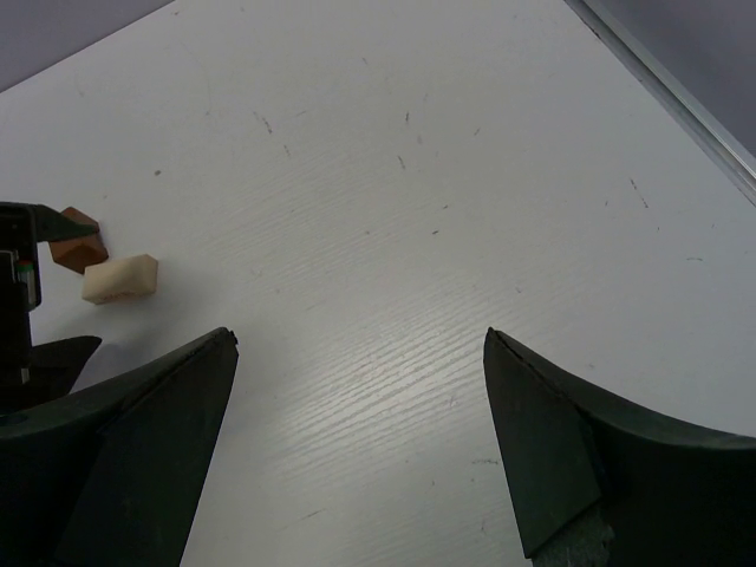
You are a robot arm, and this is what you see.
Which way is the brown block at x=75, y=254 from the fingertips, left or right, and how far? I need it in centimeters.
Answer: Something like 25.0 cm to the left.
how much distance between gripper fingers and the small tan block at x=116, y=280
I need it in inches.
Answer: Looks like 12.2 in.
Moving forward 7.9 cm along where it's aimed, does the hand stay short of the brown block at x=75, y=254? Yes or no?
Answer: Yes.
